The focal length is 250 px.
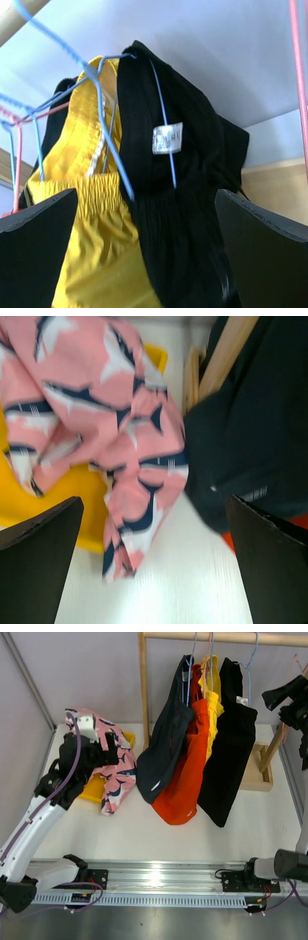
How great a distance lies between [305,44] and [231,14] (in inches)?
6.41

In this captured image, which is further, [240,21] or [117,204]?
[240,21]

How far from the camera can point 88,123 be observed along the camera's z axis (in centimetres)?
36.4

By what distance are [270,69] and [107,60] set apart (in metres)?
0.343

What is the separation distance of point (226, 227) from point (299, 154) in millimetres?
531

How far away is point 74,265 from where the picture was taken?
25.9 cm

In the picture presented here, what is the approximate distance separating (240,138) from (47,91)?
0.482 meters

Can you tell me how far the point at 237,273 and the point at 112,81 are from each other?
365 mm

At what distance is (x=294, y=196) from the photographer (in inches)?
20.63

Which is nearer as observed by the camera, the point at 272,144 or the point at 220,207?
the point at 220,207

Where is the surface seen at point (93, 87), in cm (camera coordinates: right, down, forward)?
(-9.6, -10.4, 39.2)

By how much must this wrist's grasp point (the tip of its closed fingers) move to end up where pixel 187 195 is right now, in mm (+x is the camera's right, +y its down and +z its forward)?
(44, 27, 131)

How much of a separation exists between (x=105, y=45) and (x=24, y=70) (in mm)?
207

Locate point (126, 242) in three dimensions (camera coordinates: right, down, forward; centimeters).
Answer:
(-3.7, 11.6, 32.7)

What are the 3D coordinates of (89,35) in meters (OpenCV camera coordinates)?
(-0.120, -0.219, 0.461)

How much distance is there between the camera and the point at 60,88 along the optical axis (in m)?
0.422

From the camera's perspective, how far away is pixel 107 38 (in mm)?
463

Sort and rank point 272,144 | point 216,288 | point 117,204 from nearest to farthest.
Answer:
point 216,288 < point 117,204 < point 272,144

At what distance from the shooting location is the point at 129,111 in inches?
12.61

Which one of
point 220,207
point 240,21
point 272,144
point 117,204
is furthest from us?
point 272,144

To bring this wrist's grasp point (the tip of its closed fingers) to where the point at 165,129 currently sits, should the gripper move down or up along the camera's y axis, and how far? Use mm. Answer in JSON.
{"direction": "up", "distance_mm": 49}

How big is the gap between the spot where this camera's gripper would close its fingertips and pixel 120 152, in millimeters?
160

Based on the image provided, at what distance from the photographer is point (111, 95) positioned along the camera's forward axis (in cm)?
42.2

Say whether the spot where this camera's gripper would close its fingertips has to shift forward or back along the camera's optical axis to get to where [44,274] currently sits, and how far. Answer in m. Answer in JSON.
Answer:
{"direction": "back", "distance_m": 0.047}

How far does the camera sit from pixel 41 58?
1.699ft

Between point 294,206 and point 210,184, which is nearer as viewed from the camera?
point 210,184

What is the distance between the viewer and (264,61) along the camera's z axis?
0.509m
